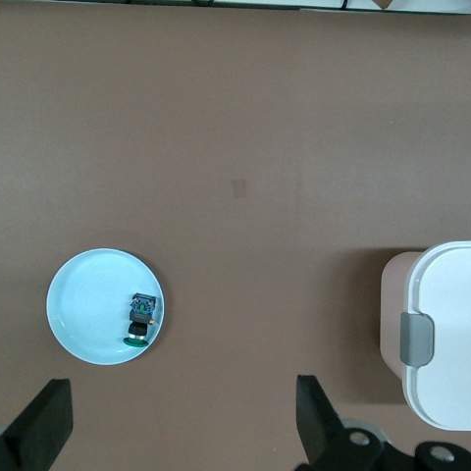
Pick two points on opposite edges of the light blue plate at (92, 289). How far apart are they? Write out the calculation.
Physical size ≈ 18.3 cm
Edge pixels: (104, 248), (104, 364)
Size in pixels = 364 - 248 = 116 px
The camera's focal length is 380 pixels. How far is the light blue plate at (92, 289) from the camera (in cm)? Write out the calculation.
Depth = focal length · physical size / size in pixels = 380 · 18.3 / 116 = 59.9 cm
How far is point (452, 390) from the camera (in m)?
0.461
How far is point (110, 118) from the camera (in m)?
0.600
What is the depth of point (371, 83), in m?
0.597
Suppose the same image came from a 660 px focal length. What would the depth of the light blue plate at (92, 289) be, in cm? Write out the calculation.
Depth = focal length · physical size / size in pixels = 660 · 18.3 / 116 = 104.1 cm
